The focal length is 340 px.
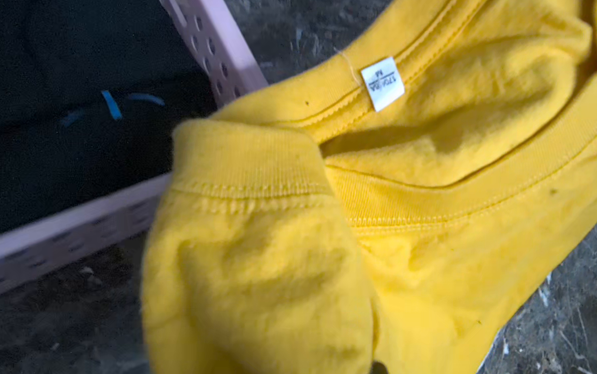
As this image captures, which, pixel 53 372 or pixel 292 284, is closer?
pixel 292 284

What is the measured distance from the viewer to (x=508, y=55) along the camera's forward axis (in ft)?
0.380

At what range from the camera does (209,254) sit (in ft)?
0.304

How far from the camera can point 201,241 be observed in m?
0.094

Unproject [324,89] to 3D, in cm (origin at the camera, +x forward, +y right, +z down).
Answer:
(12.3, 1.0, -3.3)

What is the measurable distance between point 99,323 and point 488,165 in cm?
20.8

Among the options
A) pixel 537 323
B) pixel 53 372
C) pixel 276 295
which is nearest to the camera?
pixel 276 295

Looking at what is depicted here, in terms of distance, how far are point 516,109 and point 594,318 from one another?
0.360m

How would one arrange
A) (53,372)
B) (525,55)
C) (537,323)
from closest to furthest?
1. (525,55)
2. (53,372)
3. (537,323)

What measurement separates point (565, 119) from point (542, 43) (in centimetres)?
2.8

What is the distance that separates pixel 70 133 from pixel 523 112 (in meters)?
0.185

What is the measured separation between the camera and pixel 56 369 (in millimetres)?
188

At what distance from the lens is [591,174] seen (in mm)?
127

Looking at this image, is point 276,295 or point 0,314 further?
point 0,314

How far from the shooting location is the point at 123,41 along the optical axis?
0.199 meters

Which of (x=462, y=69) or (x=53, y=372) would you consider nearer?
(x=462, y=69)

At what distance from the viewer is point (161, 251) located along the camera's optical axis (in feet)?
0.307

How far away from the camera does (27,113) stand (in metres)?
0.176

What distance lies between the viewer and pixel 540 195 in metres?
0.128

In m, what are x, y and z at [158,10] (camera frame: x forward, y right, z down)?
(0.212, -0.079, -0.096)

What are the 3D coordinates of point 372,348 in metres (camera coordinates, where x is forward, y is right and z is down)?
(0.086, 0.020, 0.040)

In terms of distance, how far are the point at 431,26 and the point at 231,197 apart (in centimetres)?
9.9

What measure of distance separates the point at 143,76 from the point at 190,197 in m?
0.127
